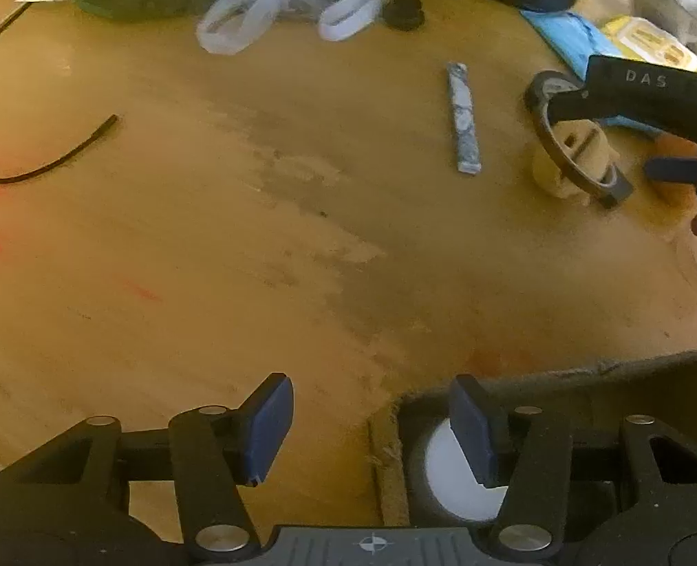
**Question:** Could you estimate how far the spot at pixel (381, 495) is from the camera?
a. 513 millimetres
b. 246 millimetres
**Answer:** b

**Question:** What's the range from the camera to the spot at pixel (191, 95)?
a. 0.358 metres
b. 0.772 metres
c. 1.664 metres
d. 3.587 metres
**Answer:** a

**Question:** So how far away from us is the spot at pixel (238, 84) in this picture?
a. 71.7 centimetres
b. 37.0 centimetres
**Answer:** b

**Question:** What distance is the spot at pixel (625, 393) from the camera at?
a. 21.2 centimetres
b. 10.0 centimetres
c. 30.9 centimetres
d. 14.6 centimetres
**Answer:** c

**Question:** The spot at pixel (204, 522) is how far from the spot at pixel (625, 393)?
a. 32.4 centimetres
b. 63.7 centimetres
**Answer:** a

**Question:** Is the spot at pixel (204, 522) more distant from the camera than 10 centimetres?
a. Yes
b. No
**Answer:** b

